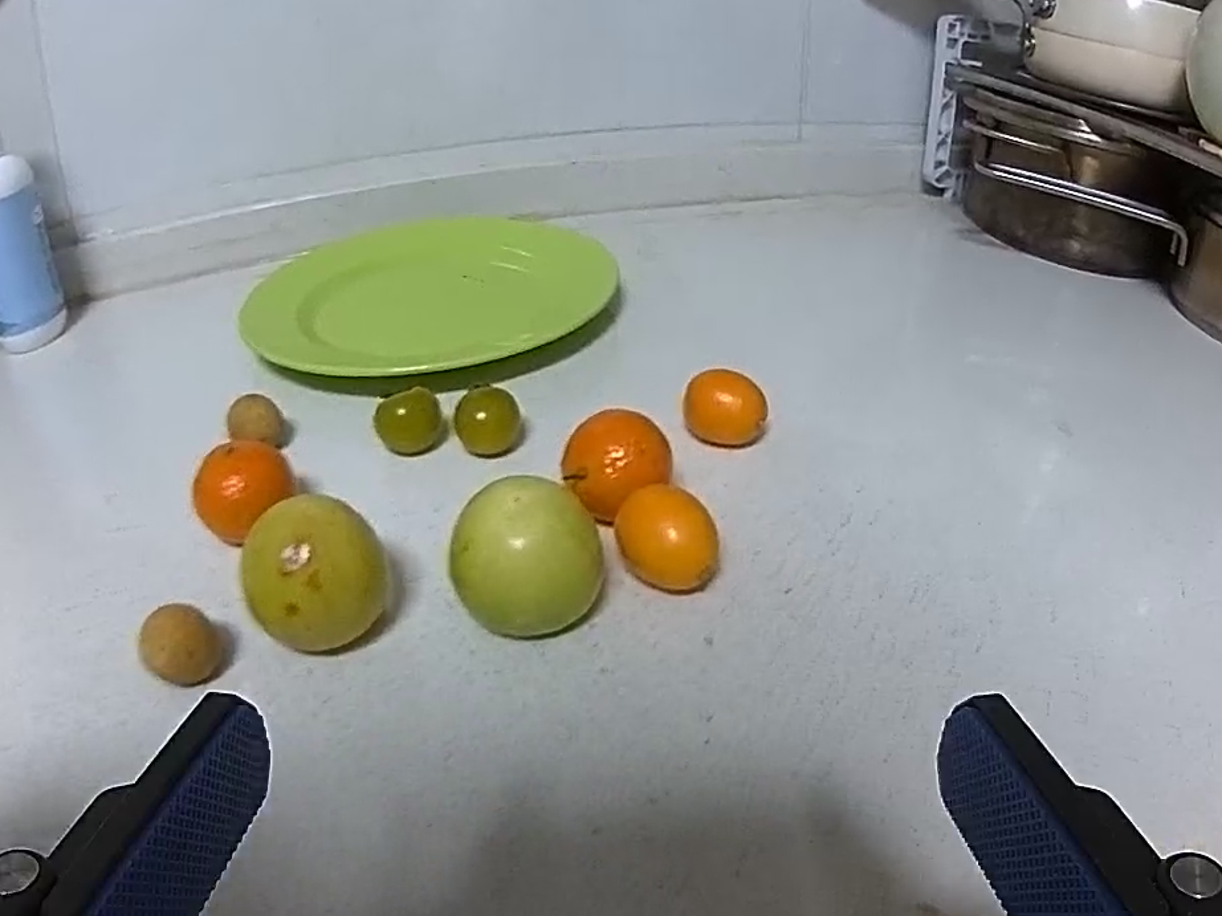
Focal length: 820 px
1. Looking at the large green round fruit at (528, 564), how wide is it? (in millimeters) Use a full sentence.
The true width of the large green round fruit at (528, 564) is 47 mm.
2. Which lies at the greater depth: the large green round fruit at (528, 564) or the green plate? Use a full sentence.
Of the large green round fruit at (528, 564) and the green plate, the camera is farther from the green plate.
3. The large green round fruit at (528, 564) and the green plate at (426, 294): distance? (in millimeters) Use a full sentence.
distance from the large green round fruit at (528, 564) to the green plate at (426, 294) is roughly 284 mm
